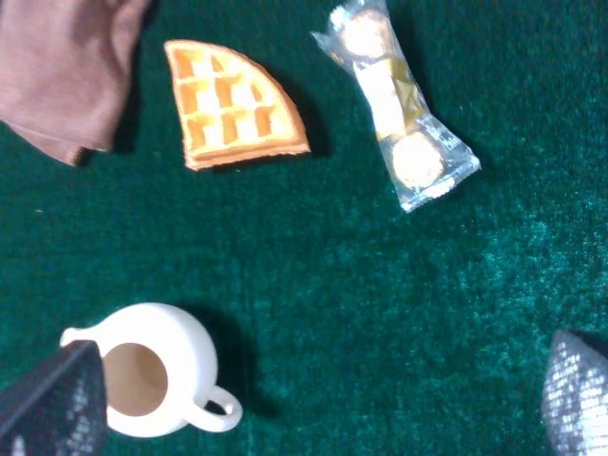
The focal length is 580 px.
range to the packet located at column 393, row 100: 35.6 cm
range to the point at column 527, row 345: 38.9 cm
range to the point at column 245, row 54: 40.8 cm
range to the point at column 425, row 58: 39.1 cm
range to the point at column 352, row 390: 40.6 cm
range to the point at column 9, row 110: 40.5 cm
